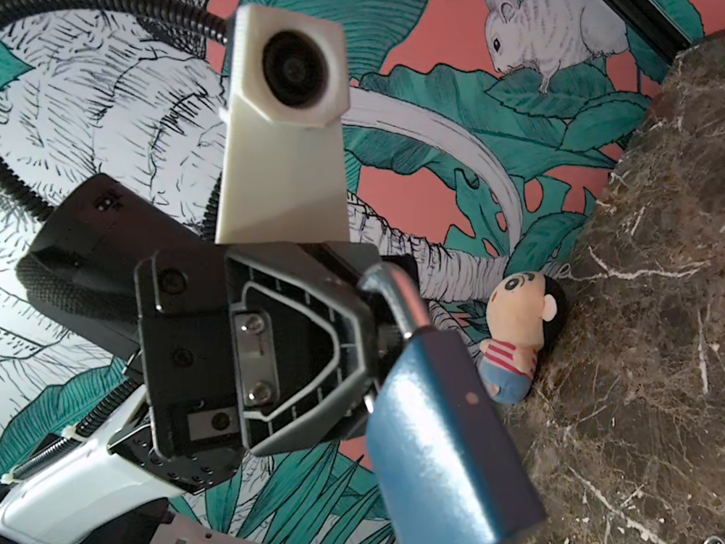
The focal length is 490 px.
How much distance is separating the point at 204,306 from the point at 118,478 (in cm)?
21.5

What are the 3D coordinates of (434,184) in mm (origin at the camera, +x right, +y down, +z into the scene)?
(113, -119, 739)

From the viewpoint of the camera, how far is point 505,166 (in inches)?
29.03

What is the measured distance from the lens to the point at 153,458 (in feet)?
1.029

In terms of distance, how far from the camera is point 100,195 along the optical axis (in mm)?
250

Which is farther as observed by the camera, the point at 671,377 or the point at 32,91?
the point at 32,91

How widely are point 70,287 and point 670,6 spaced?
776 mm

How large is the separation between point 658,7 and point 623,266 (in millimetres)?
387

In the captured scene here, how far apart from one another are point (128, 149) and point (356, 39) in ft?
1.029

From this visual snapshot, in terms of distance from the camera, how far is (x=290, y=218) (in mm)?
192

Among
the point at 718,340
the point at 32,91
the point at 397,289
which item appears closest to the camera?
the point at 397,289

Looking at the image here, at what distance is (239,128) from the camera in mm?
187

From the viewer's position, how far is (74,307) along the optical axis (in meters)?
0.246

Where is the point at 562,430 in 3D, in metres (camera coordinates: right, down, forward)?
(0.231, 0.173, 0.517)

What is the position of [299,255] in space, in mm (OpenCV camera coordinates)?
(-17, -4, 160)

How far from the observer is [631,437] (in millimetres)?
408

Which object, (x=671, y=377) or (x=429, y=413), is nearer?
(x=429, y=413)

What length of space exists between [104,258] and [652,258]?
50.8 centimetres

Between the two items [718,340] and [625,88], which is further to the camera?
[625,88]

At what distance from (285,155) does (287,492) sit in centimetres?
73.9

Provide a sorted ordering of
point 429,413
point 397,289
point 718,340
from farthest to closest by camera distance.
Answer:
point 718,340 → point 397,289 → point 429,413

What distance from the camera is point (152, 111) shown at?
0.711 m

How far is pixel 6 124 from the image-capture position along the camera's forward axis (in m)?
0.708
